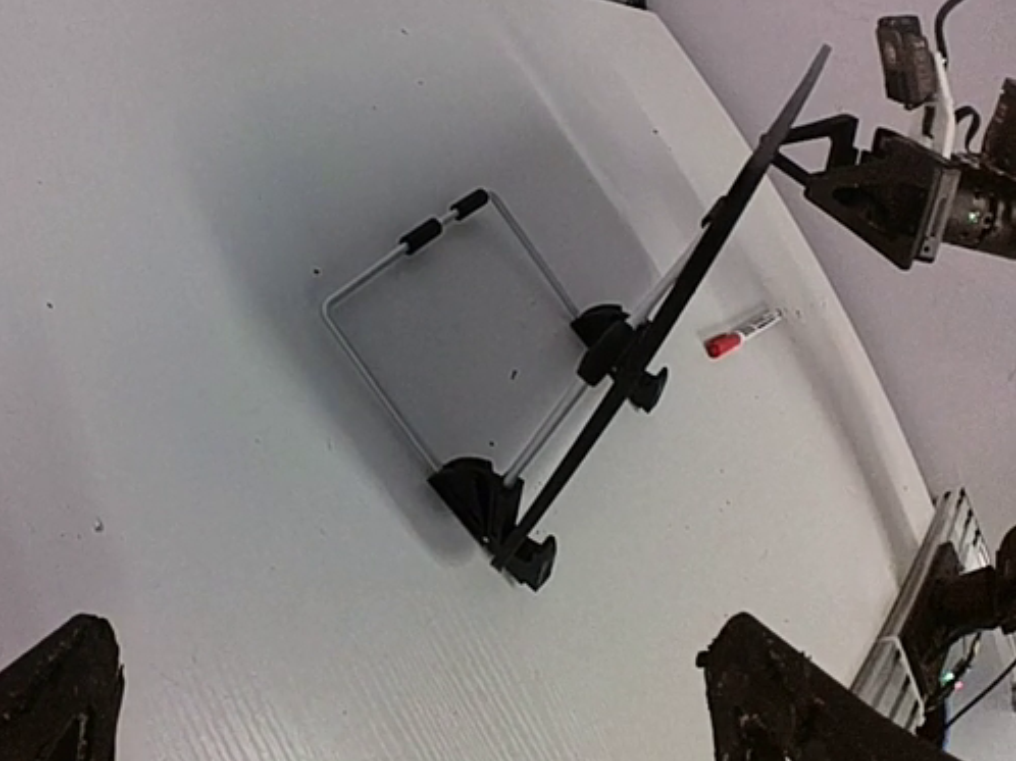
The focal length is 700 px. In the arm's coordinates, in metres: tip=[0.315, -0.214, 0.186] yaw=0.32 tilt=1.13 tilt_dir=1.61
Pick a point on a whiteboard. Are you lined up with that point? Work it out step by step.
Whiteboard: pixel (90, 164)
Where the gripper would land if lowered straight down: (172, 683)
Error right in the picture ≈ -0.084 m
Error up in the picture ≈ 0.223 m
Picture right, in the arm's axes = (cos(yaw), sin(yaw)) = (cos(0.32), sin(0.32)) = (0.949, 0.315)
Picture up, in the arm's axes = (-sin(yaw), cos(yaw)) = (-0.315, 0.949)
Move = error right * picture right + error up * picture up = -0.084 * (0.949, 0.315) + 0.223 * (-0.315, 0.949) = (-0.150, 0.185) m
Target = tip + move = (0.315, -0.214) + (-0.150, 0.185) = (0.165, -0.029) m
Length of the move = sqrt((-0.150)^2 + 0.185^2) = 0.238 m
Lined up (within 0.02 m)? 0.238 >= 0.02, so no
